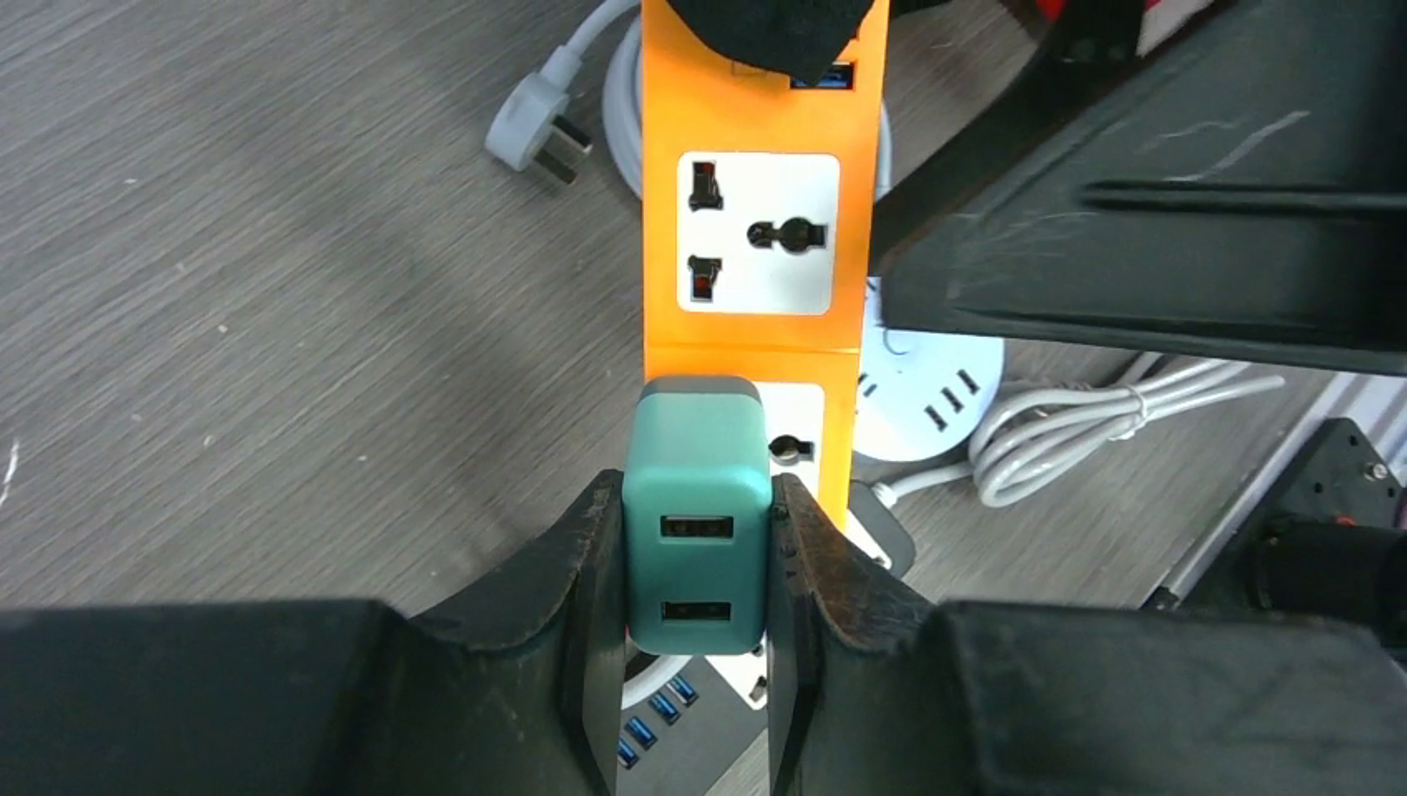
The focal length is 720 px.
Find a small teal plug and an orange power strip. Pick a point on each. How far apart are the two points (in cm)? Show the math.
Small teal plug: at (697, 519), depth ≈ 12.3 cm
Orange power strip: at (754, 232), depth ≈ 15.0 cm
Gap in the image plane ≈ 5.7 cm
Depth gap = 15.0 - 12.3 = 2.7 cm
Straight-line distance = sqrt(gap in the image plane^2 + depth gap^2) = sqrt(5.7^2 + 2.7^2) = 6.3 cm
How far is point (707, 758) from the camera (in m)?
0.276
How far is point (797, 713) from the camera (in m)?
0.075
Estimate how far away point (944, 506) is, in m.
0.346
